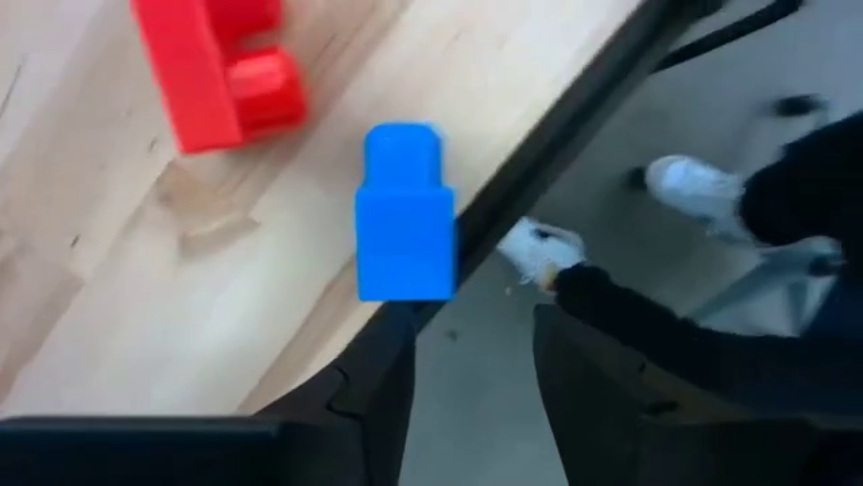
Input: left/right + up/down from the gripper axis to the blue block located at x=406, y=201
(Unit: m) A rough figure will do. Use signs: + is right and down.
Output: (-0.02, -0.02)
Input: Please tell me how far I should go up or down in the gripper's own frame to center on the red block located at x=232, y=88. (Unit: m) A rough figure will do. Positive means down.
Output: -0.06
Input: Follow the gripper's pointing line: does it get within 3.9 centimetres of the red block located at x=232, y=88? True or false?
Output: false
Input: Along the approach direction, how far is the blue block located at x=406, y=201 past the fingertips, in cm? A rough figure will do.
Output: 4
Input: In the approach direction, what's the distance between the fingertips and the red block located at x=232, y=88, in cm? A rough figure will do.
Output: 4
